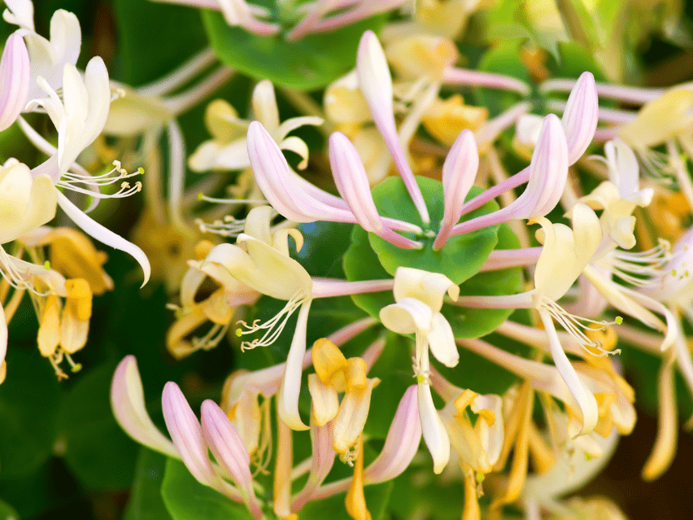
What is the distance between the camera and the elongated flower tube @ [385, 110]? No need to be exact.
9 inches.

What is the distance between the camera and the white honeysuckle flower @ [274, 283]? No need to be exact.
8 inches.

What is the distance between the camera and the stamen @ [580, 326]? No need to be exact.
9 inches.

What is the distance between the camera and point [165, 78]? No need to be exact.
11 inches.

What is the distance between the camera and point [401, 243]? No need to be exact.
8 inches.

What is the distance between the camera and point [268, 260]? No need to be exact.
8 inches.

